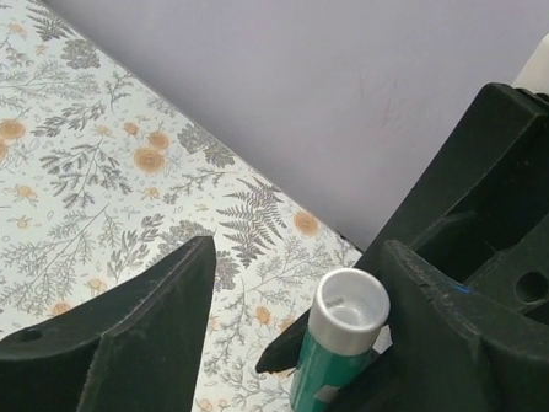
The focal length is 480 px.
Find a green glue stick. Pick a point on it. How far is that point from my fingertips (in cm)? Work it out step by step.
Where the fingertips would meet: at (296, 249), depth ~ 14.9 cm
Green glue stick: at (350, 309), depth ~ 12.2 cm
Ahead = object depth - fingertip depth = 12.2 - 14.9 = -2.7 cm
Right of the fingertips ~ 1.4 cm
Down from the fingertips ~ 1.2 cm
Distance = sqrt(ahead**2 + right**2 + down**2) = sqrt((-2.7)**2 + 1.4**2 + 1.2**2) = 3.3 cm
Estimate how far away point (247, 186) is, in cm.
69.7
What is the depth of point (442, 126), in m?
0.617
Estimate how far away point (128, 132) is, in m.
0.641
